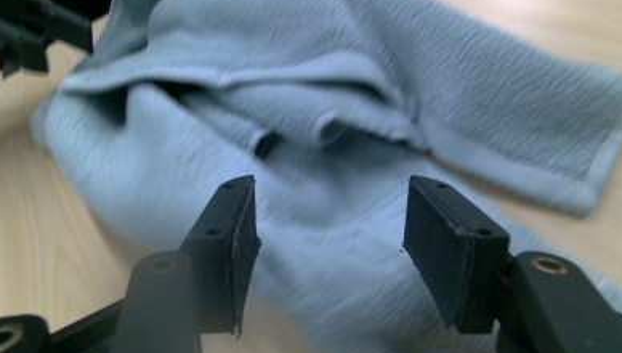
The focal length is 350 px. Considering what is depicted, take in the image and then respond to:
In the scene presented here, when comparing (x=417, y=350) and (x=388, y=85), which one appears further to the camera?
(x=388, y=85)

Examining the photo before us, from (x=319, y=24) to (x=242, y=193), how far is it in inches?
5.56

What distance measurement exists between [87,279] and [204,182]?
0.094 m

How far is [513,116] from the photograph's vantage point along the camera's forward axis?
172 millimetres

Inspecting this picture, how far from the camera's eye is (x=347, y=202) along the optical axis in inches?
7.16

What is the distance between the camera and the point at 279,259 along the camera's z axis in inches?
5.87

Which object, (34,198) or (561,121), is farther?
(34,198)

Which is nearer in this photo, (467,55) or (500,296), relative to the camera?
(500,296)

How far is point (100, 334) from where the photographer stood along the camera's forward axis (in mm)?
59

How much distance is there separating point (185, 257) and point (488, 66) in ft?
0.549

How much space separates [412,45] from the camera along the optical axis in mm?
186

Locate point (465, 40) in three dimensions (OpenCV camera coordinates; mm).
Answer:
(76, -67, 174)

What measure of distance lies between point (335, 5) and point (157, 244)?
159 mm

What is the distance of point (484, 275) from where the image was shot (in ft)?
0.235

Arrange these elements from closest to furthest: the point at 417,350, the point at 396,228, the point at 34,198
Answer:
1. the point at 417,350
2. the point at 396,228
3. the point at 34,198

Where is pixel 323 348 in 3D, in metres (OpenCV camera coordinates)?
(0.004, 0.063, 0.126)

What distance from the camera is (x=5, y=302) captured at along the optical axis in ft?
0.630

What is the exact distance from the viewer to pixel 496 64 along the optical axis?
0.557 feet

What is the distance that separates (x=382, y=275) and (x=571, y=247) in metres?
0.084

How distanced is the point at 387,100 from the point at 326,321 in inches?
4.85

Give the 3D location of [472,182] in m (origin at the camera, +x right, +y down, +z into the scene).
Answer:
(0.083, 0.003, 0.182)

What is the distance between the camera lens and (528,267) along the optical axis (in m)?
0.064

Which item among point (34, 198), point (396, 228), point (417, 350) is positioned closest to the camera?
point (417, 350)
